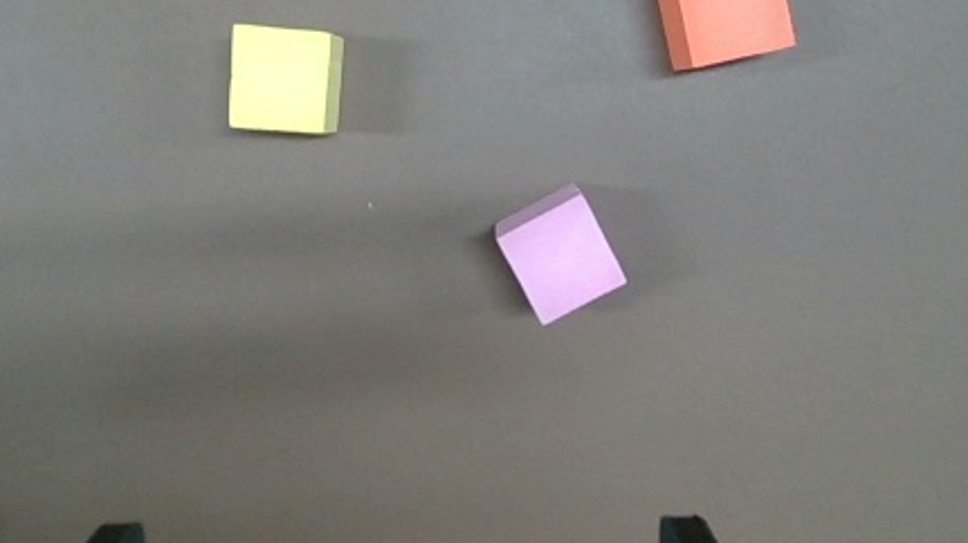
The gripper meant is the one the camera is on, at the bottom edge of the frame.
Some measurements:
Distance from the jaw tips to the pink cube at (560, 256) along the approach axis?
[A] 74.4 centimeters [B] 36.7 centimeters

[B]

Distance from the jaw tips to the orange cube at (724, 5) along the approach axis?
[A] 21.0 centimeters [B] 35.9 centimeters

[B]

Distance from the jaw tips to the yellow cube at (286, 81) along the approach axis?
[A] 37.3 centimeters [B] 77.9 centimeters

[A]

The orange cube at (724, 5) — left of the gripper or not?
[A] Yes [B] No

[B]

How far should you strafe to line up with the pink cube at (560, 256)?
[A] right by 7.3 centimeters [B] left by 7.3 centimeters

[A]

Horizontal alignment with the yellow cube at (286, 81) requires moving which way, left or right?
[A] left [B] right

[A]

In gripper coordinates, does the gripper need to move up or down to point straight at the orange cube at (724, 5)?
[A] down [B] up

[B]

